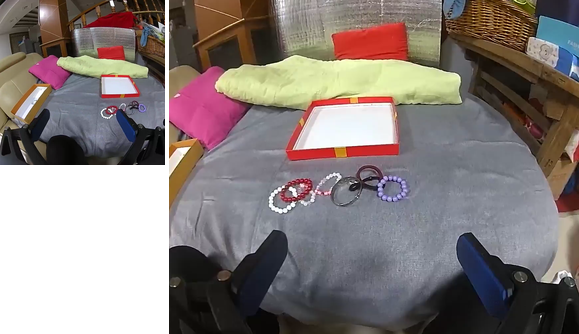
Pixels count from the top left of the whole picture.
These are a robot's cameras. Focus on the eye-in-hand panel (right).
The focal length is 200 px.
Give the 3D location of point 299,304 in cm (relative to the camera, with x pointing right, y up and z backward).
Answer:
(-12.5, -23.0, -26.9)

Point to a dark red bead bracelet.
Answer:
[296, 190]

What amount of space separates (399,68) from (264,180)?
57.7 cm

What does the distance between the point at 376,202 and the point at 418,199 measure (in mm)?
77

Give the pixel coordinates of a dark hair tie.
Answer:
[367, 177]

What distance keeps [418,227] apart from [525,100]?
0.775m

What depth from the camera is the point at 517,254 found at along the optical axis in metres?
0.272

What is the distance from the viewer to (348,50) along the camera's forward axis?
1001 millimetres

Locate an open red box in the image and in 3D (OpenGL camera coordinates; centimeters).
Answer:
(344, 151), at (-6.6, 3.4, -45.3)

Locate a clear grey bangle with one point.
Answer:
[346,195]

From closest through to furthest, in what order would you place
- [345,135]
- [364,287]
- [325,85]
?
[364,287], [345,135], [325,85]

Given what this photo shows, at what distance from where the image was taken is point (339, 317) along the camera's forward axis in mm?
277

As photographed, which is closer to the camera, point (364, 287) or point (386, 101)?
point (364, 287)

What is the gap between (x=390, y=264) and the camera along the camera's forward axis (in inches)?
11.30

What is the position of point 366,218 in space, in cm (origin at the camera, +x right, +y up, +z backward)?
(-1.3, -8.8, -34.6)

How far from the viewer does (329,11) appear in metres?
0.899

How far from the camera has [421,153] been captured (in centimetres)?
46.9

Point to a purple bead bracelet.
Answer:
[393, 188]

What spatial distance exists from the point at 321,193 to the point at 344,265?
0.490ft

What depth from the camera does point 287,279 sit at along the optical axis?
0.278m

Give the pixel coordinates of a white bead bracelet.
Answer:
(279, 203)

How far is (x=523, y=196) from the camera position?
1.180 ft

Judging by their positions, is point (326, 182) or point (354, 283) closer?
point (354, 283)
